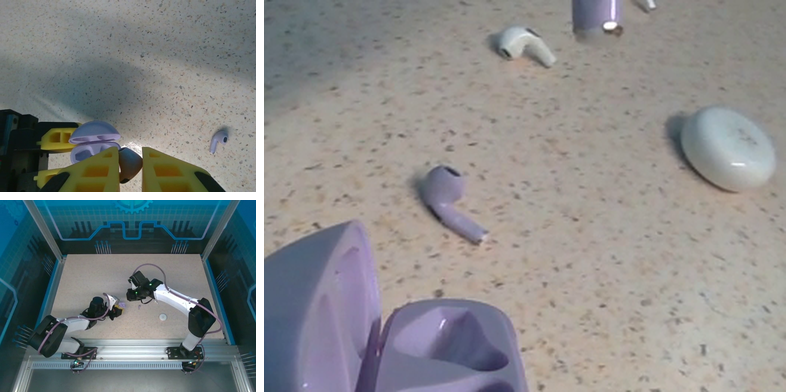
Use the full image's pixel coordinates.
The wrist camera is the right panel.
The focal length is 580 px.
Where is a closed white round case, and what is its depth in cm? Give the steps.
Location: (728, 146)
Edges: (693, 114), (763, 185)
Size in pixels = √((763 − 693)² + (185 − 114)²) = 100 px
True size ≈ 4.9 cm
Depth = focal length × true size / size in pixels = 580 × 4.9 / 100 = 28.4 cm
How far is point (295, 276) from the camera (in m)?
0.068
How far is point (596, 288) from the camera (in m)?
0.227
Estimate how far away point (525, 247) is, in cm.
22.8
